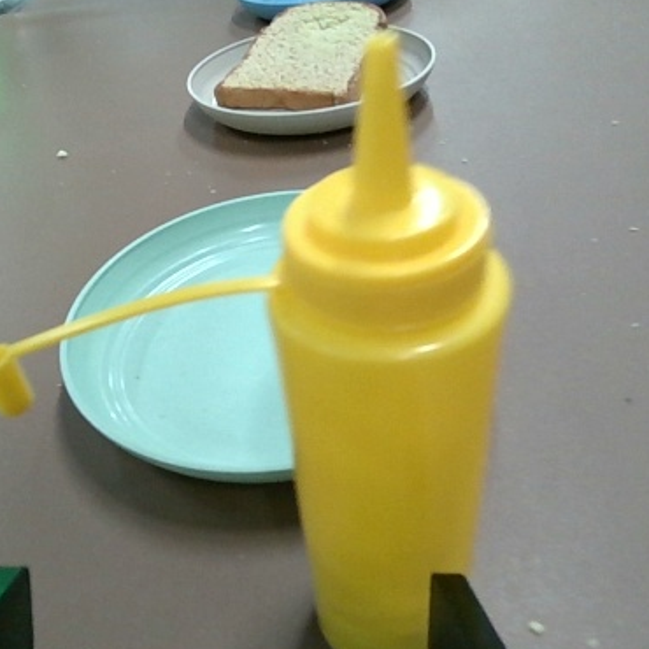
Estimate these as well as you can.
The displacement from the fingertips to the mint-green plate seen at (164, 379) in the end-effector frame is four centimetres to the left, two centimetres up and fifteen centimetres forward.
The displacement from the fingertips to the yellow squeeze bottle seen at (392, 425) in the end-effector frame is three centimetres to the right, five centimetres up and three centimetres back.
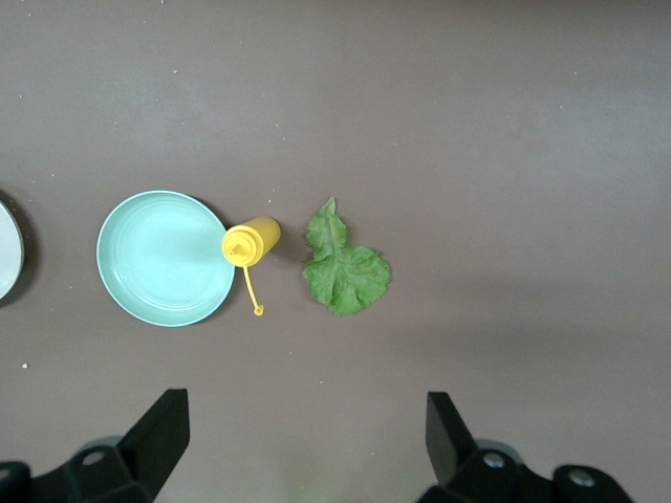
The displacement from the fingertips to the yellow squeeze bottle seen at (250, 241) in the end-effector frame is eight centimetres to the left, four centimetres up and twenty-nine centimetres forward.
